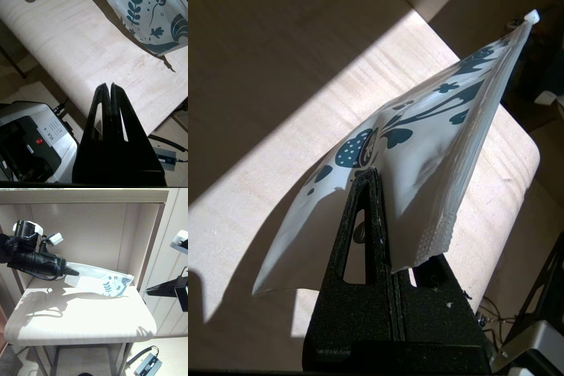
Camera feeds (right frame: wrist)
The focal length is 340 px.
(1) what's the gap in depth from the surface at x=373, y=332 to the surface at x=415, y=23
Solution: Approximately 24.9 centimetres.
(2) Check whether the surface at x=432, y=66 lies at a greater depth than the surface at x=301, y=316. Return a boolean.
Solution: True
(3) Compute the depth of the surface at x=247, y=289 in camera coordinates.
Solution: Approximately 17.8 centimetres.
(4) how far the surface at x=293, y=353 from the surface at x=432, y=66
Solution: Approximately 25.8 centimetres.
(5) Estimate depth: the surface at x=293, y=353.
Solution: Approximately 18.1 centimetres.
